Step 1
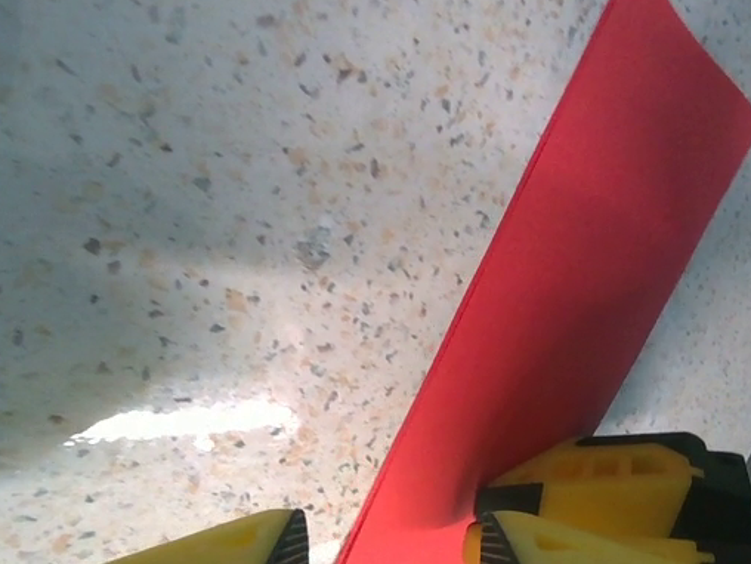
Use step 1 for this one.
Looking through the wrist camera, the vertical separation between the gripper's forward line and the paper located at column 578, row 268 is 1.0 cm up.
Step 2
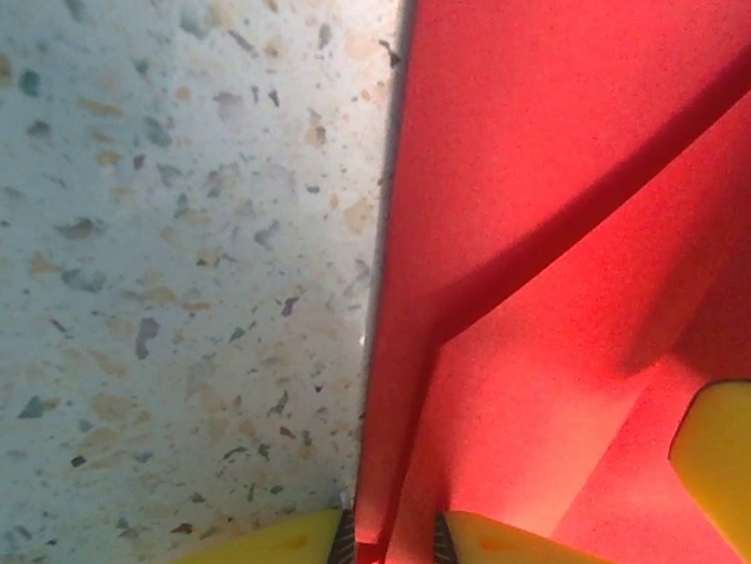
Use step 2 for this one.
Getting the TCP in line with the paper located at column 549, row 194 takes 2.2 cm to the right and 5.2 cm up.
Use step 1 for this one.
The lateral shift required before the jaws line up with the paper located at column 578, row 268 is 5.5 cm to the right.
